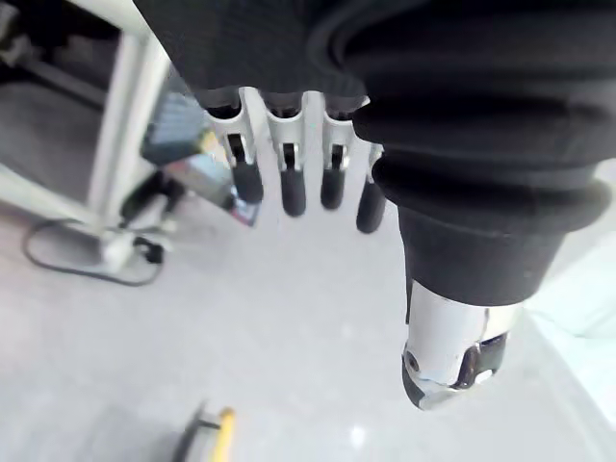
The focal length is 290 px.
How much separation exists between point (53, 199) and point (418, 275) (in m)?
0.683

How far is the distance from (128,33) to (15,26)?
0.827 metres

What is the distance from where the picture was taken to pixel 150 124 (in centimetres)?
51.7

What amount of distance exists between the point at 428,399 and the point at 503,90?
16.7 centimetres

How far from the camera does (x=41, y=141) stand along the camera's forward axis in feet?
2.772

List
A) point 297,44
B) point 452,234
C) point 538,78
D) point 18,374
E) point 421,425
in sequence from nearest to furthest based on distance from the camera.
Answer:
point 538,78, point 297,44, point 452,234, point 18,374, point 421,425

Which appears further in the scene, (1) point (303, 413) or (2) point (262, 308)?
(2) point (262, 308)

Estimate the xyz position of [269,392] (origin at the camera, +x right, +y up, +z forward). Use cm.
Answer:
(-9.8, -31.6, 60.4)

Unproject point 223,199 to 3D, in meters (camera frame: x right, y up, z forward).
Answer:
(-0.199, 0.088, 0.619)

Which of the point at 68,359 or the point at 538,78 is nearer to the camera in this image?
the point at 538,78

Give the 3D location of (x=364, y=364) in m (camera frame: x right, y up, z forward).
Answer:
(0.131, -0.340, 0.797)

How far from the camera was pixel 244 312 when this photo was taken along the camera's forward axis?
2.408 feet

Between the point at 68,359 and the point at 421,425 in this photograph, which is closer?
the point at 68,359

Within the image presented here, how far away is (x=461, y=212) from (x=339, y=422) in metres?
0.692

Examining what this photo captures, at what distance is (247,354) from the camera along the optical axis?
0.647 meters

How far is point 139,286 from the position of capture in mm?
641

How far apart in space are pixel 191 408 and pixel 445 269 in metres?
0.559

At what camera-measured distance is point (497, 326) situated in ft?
0.406

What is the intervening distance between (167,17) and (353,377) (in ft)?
2.623

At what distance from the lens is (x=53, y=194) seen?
544mm

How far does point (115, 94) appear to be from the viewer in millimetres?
487

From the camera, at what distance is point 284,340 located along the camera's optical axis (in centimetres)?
72.9

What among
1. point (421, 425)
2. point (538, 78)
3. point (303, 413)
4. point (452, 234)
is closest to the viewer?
point (538, 78)
